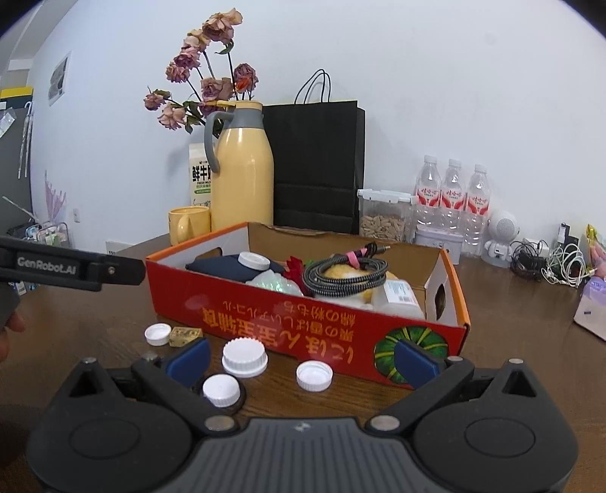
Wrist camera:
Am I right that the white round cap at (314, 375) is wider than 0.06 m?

No.

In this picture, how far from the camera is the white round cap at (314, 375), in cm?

22 cm, roughly.

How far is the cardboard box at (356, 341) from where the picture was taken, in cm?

About 22 cm from the camera.

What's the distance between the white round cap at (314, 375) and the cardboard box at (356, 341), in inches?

Roughly 2 in in a straight line.

